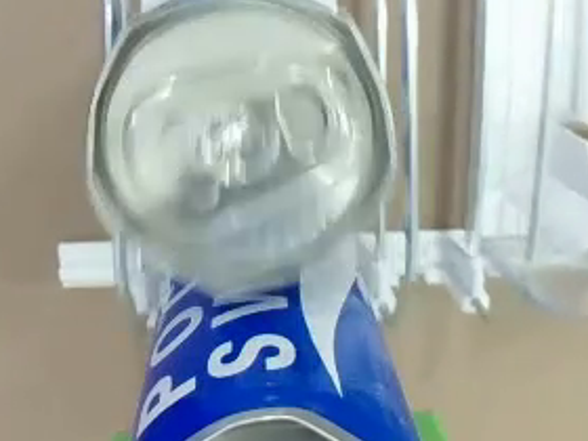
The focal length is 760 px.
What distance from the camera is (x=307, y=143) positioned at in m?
0.12

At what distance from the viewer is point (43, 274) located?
273 millimetres

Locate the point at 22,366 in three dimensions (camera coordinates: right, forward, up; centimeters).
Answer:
(-10.8, 28.4, -5.8)

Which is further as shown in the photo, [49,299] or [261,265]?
[49,299]

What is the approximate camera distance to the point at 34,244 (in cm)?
27.0

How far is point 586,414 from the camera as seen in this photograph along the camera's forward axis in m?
0.32

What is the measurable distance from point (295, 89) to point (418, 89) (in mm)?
151

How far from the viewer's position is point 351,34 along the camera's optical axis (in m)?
0.12

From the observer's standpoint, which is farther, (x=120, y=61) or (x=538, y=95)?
(x=538, y=95)

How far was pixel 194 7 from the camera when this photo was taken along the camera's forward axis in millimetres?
117

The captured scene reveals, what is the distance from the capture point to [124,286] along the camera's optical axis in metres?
0.27

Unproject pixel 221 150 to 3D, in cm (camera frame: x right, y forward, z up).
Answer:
(-1.2, 12.3, 1.2)

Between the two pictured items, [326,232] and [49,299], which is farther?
[49,299]

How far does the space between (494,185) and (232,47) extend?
175 mm

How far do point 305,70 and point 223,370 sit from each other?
0.05 metres

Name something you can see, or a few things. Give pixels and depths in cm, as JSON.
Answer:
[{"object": "dispenser lane", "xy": [561, 24], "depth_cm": 25.7}]

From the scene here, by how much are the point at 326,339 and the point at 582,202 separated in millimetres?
138

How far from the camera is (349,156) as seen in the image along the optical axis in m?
0.13
